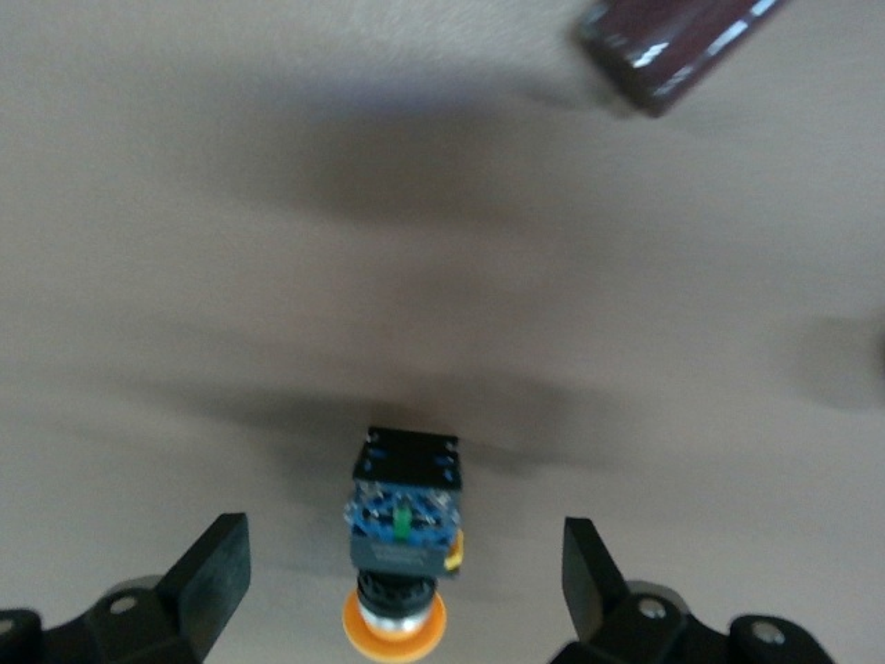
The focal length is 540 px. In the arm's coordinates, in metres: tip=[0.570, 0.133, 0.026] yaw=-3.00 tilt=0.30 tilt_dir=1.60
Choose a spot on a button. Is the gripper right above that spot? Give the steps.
Button: at (403, 545)
Going straight down, the gripper lands at: (412, 512)
Offset right in the image ≈ -0.004 m
Offset up in the image ≈ -0.013 m
Image right, in the arm's axes = (cos(yaw), sin(yaw)) = (cos(-3.00), sin(-3.00)) = (-0.990, -0.141)
Image up, in the arm's axes = (-sin(yaw), cos(yaw)) = (0.141, -0.990)
Move = offset right × image right + offset up × image up = -0.004 × (-0.990, -0.141) + (-0.013) × (0.141, -0.990) = (0.002, 0.013) m
Goal = tip + move = (0.570, 0.133) + (0.002, 0.013) = (0.572, 0.146) m
Distance to move = √(0.002² + 0.013²) = 0.013 m
Lined up (within 0.02 m)? 0.013 < 0.02, so yes
